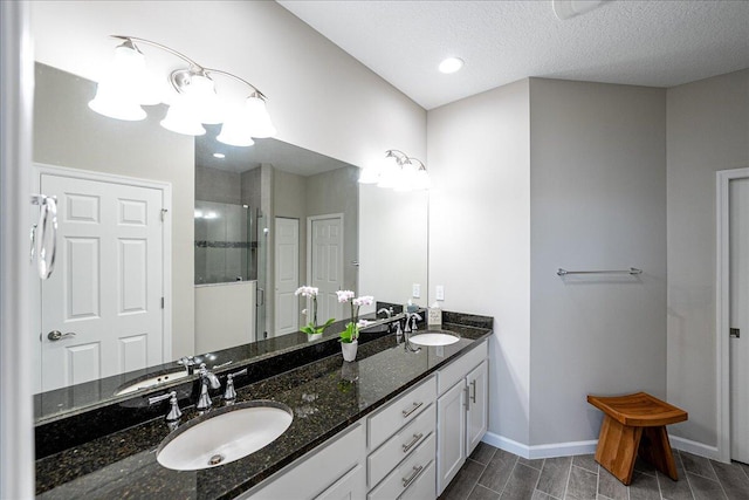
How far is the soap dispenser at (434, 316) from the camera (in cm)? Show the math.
Endpoints: (434, 300), (434, 327)
Actual size ≈ 22.5 cm
Size in the image = 327 - 300 = 27 px
Focal length ≈ 320 px
Depth = focal length * actual size / size in the image = 320 * 22.5 / 27 = 266.7 cm
